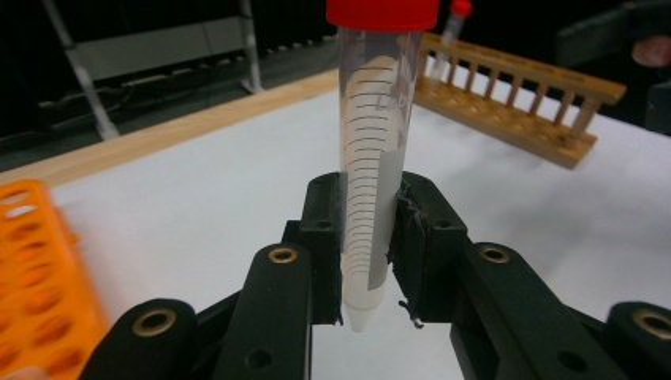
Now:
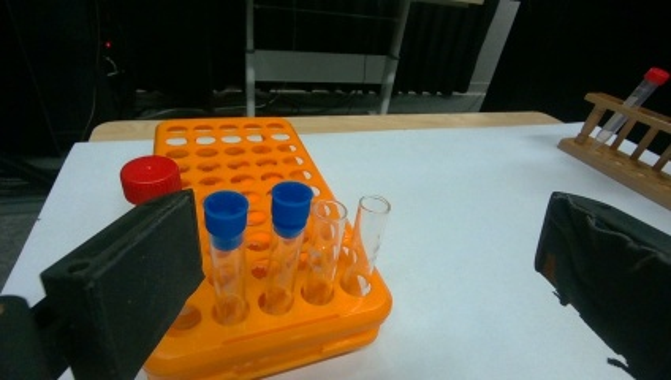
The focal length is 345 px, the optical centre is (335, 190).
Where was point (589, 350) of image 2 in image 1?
[431, 356]
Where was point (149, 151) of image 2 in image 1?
out of view
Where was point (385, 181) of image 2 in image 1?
[203, 209]
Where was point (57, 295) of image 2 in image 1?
on the gripper
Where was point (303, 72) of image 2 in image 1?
[148, 56]
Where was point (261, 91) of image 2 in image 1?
[111, 88]
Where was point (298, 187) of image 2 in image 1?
moved
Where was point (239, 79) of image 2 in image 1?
[76, 81]
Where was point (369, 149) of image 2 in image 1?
[186, 168]
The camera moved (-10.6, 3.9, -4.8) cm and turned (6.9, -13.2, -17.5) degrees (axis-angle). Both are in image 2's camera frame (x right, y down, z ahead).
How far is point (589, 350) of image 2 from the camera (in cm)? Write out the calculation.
Same point in image 1: (431, 356)
Lens distortion: small
With the camera's turn undone = (431, 356) rotated by (-6.9, 13.2, 17.5) degrees = (461, 466)
Shift in x = 461 - 589 = -128 px
Pixels from centre = 461 - 335 = 126 px
Depth = (focal length * move right - pixels from centre * move ahead) / shift = (345 * (-10.6) - 126 * (-4.8)) / (-128) = (-3657 - (-604.8)) / (-128) = -3052.2 / (-128) = 23.8 cm
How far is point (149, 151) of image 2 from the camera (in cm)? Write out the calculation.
Same point in image 1: out of view, so can't triangulate
Depth ≈ 36.3 cm
